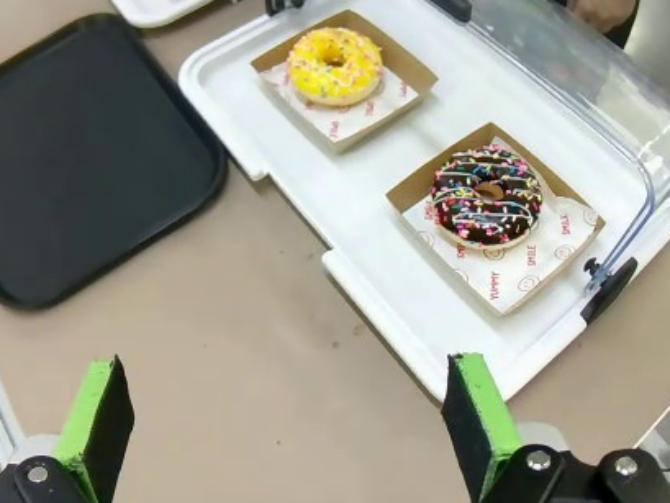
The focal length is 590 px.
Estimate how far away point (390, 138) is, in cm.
55.8
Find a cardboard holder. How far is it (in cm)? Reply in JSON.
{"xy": [413, 72], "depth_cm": 57.7}
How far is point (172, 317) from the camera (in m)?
0.477
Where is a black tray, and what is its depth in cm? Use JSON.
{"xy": [79, 153], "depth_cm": 58.0}
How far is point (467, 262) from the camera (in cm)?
46.9
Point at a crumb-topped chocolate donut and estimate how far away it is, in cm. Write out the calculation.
Location: (485, 194)
Opposite edges: (433, 203), (541, 191)
Apparent size = √((541 - 433)² + (203 - 191)²) = 109 px
Physical size ≈ 9.2 cm
Depth = focal length × physical size / apparent size = 590 × 9.2 / 109 = 49.8 cm
